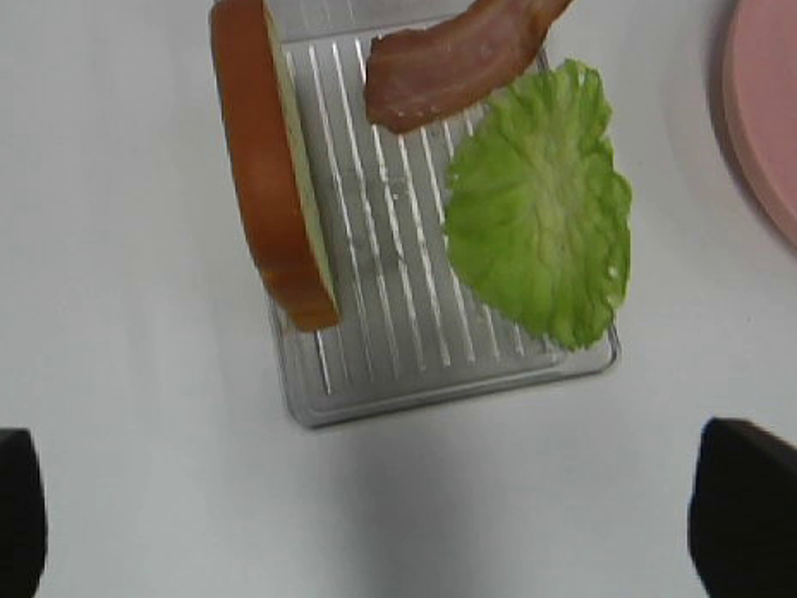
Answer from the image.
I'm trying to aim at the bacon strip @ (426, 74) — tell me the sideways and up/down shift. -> right: 0.032 meters, then up: 0.013 meters
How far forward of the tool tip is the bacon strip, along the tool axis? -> 0.302 meters
